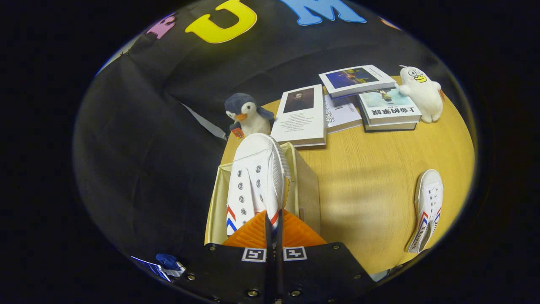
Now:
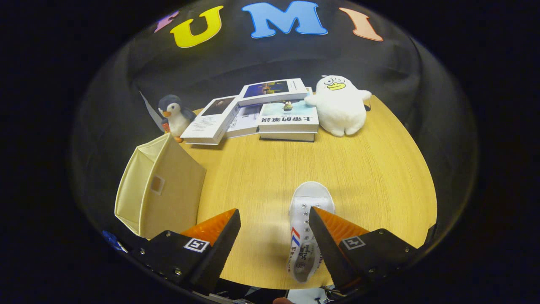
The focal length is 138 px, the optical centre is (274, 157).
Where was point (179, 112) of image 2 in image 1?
[256, 112]
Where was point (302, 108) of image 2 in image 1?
[399, 98]
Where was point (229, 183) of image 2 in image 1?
[355, 184]
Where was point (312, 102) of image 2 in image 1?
[406, 92]
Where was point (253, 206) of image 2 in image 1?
[383, 200]
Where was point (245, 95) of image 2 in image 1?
[335, 85]
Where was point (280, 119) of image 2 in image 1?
[389, 110]
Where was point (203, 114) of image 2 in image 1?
[285, 110]
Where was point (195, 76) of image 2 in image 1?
[246, 72]
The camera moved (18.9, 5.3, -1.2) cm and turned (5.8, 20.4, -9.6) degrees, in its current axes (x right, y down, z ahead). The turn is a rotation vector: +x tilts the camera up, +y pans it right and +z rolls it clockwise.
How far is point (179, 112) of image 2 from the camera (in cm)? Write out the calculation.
In image 1: (256, 112)
Lens distortion: too large to triangulate
Depth by eye ≈ 43.2 cm
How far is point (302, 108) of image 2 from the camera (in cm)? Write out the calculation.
In image 1: (399, 98)
Lens distortion: too large to triangulate
Depth by eye ≈ 37.8 cm
